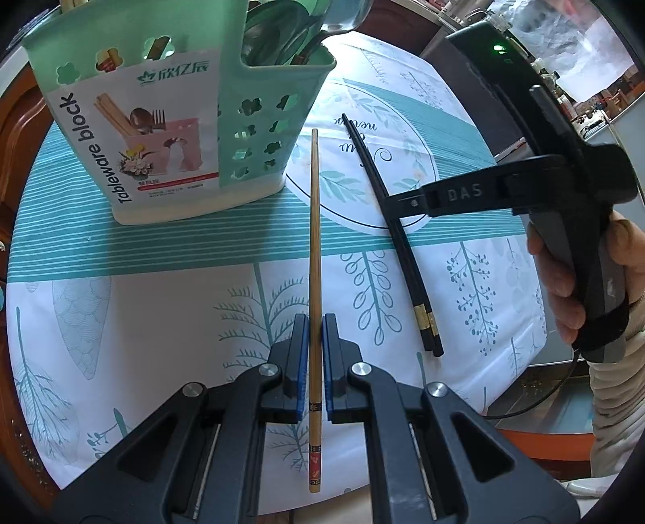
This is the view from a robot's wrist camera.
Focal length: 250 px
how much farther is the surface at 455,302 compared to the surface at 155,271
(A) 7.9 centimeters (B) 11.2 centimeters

(A) 7.9 centimeters

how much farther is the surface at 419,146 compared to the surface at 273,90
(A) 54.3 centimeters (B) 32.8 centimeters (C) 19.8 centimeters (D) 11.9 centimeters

(C) 19.8 centimeters

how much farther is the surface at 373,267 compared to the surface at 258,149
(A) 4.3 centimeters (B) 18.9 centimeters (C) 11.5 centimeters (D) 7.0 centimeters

(D) 7.0 centimeters

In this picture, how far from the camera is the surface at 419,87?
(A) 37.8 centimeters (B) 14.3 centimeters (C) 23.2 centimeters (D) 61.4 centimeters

(A) 37.8 centimeters

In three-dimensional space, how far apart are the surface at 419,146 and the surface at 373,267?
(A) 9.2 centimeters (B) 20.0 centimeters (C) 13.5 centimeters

(B) 20.0 centimeters

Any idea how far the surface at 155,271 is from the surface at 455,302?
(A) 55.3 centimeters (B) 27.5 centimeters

(B) 27.5 centimeters

